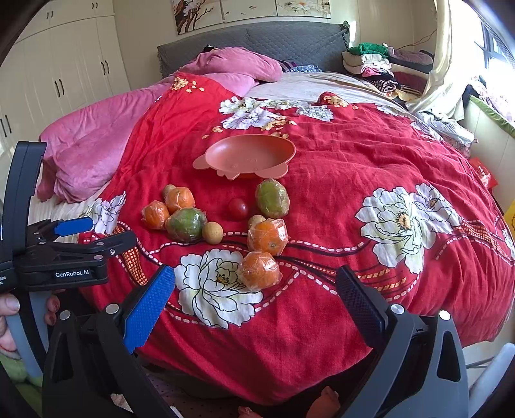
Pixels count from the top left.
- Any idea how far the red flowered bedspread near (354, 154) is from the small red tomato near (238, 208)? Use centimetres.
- 23.5cm
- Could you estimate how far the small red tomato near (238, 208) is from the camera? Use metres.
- 0.247m
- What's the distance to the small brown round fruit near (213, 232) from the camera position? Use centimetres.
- 22.7cm
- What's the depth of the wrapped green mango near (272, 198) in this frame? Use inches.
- 9.2in
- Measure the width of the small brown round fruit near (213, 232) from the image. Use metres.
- 0.026m
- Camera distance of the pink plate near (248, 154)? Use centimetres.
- 35.1cm
